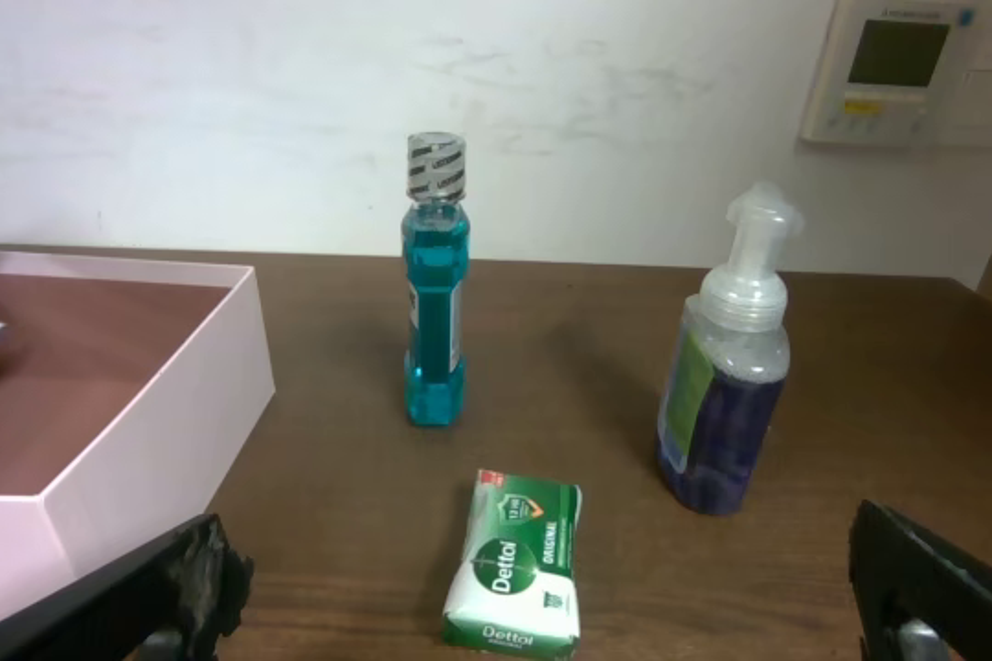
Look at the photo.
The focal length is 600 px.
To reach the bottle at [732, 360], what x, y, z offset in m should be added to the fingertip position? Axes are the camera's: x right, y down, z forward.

0.107, -0.019, 0.200

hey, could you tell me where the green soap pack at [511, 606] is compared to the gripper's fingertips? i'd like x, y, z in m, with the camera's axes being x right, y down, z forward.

-0.002, 0.079, 0.148

